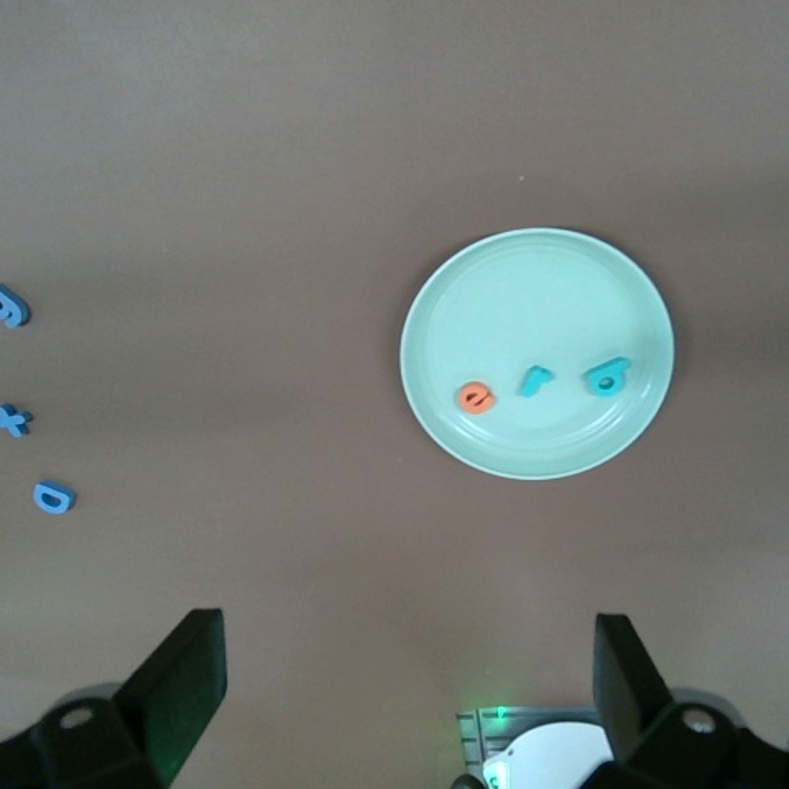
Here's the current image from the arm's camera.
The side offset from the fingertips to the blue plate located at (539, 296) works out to 0.074 m right.
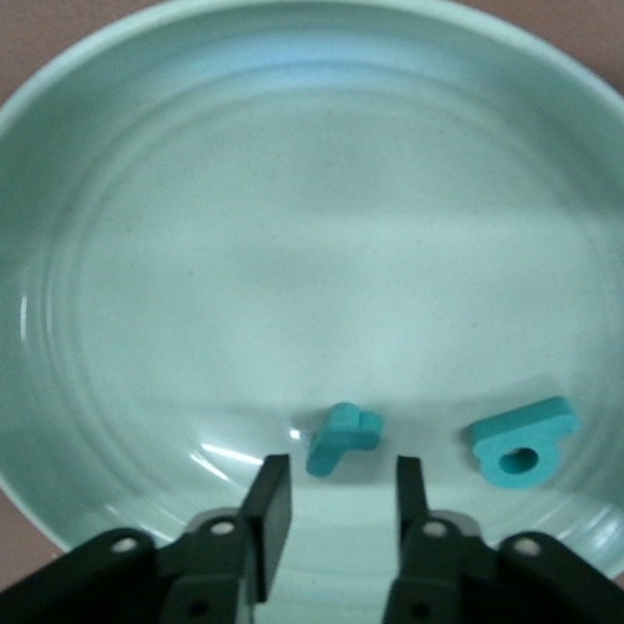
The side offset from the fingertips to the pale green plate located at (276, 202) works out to 0.015 m left.
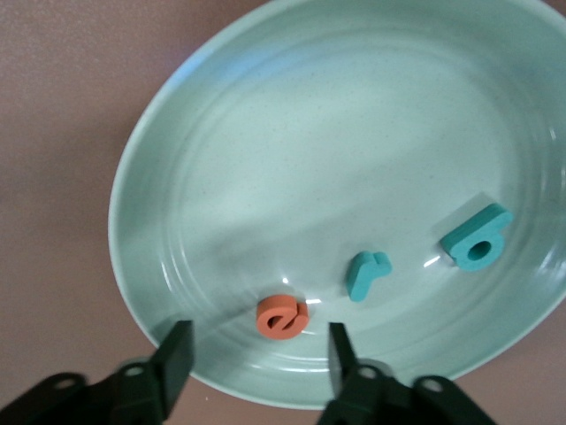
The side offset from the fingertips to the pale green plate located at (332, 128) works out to 0.029 m right.
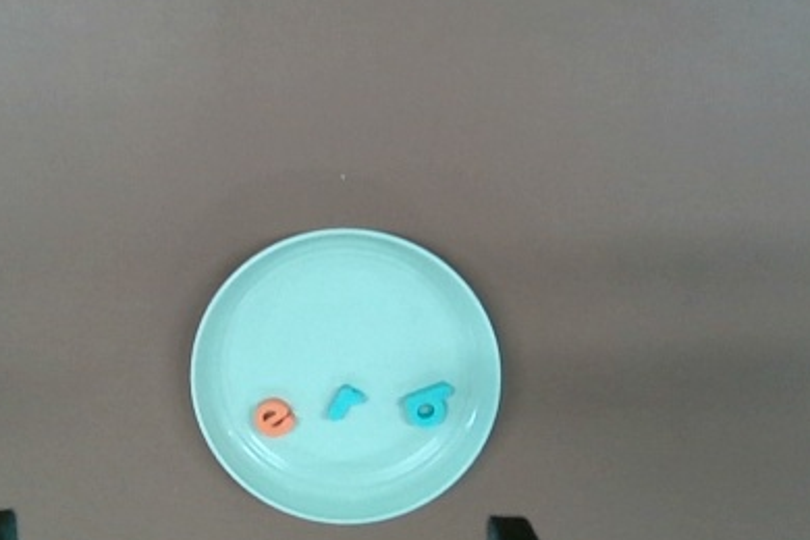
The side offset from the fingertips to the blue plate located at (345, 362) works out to 0.036 m right.
